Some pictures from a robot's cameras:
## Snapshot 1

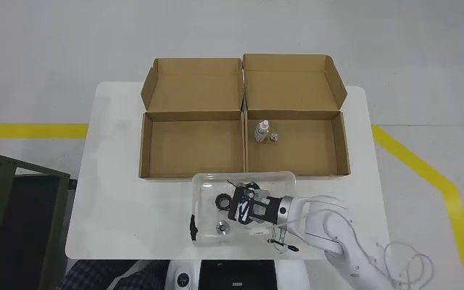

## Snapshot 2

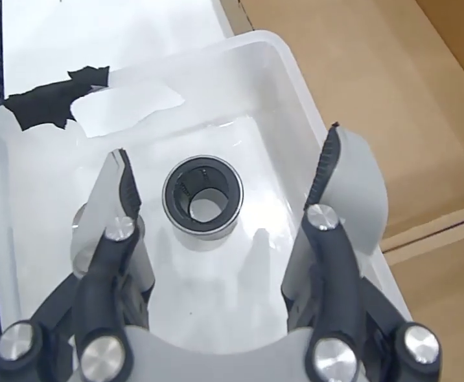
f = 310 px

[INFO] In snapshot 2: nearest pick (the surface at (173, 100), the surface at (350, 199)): surface at (350, 199)
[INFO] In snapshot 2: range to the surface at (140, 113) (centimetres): 23.0
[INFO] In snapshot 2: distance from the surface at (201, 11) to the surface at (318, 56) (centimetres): 13.4
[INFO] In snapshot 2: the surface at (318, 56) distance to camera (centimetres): 29.0
